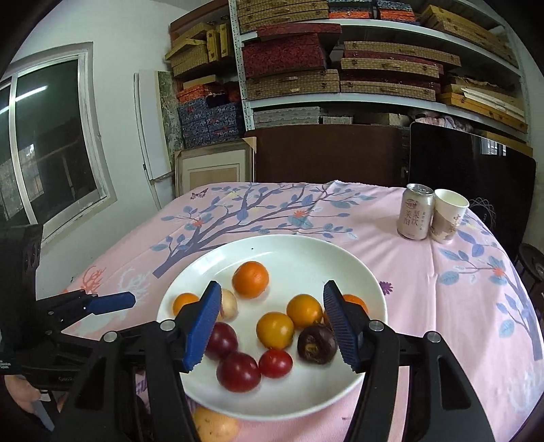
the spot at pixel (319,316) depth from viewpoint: 7.6 in
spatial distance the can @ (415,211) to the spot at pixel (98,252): 58.4 in
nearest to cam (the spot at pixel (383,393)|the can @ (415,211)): the spot at pixel (383,393)
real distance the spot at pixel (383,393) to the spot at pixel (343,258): 9.2 in
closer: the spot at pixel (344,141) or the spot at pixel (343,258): the spot at pixel (343,258)
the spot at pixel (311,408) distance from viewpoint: 4.4 in
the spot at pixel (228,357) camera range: 6.1 in
